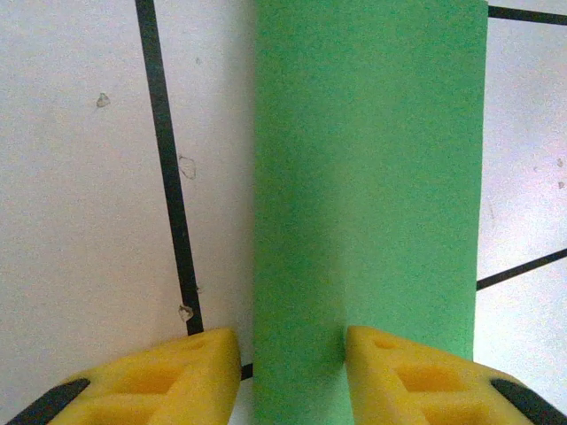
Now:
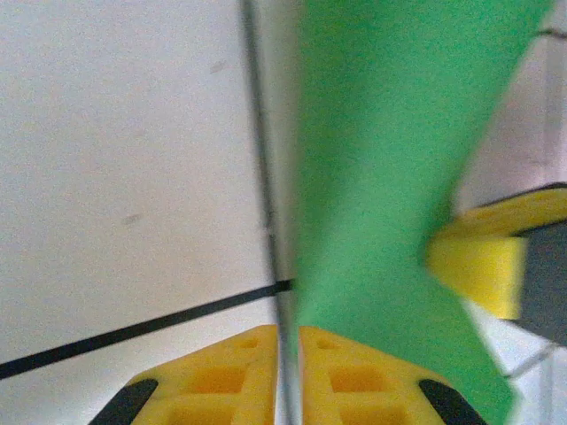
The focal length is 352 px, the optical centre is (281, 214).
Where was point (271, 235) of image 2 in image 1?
[194, 320]
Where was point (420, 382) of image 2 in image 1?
on the gripper
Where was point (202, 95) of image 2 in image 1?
[78, 142]
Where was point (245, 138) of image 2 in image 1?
[149, 195]
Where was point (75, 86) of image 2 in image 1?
out of view
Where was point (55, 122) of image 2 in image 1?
out of view
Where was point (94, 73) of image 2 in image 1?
out of view
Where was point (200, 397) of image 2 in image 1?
on the gripper
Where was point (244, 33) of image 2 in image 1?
[142, 53]
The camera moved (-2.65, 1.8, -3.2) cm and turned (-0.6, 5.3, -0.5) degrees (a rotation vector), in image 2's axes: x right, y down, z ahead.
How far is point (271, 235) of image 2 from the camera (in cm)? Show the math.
Match in image 1: (194, 320)
Lens distortion: small
Corrected for the turn = (194, 320) rotated by (0.6, -5.3, 0.5) degrees = (158, 318)
Shift in x = 158 - 271 = -113 px
Pixels from centre = 158 - 281 = -123 px
Depth = (focal length * move right - pixels from centre * move ahead) / shift = (352 * (-2.65) - (-123) * (-3.2)) / (-113) = (-932.8 - 393.6) / (-113) = -1326.4 / (-113) = 11.7 cm
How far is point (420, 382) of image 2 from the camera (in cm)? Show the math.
Match in image 1: it moves with the camera, so can't triangulate
Estimated depth ~ 6.2 cm
